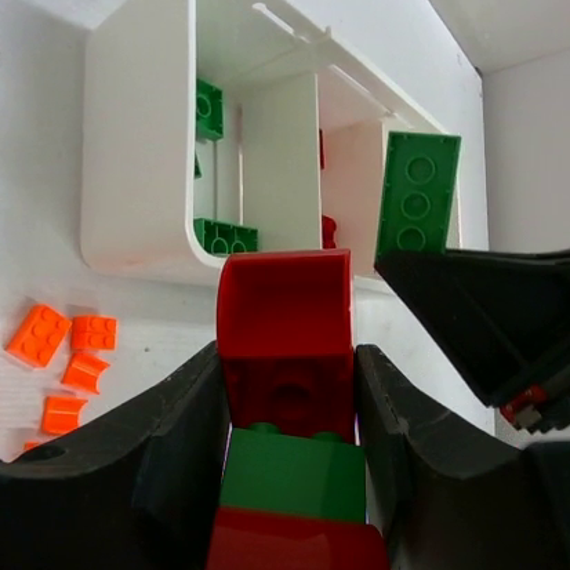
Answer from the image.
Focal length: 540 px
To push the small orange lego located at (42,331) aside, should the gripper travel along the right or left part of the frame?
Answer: left
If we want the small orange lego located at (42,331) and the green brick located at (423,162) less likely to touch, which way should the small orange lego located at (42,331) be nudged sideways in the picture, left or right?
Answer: left
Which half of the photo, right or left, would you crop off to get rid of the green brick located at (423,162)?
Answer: right
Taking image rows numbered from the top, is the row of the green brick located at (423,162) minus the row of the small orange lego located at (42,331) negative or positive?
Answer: negative
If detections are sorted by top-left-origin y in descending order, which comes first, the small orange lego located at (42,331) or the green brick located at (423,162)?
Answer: the small orange lego
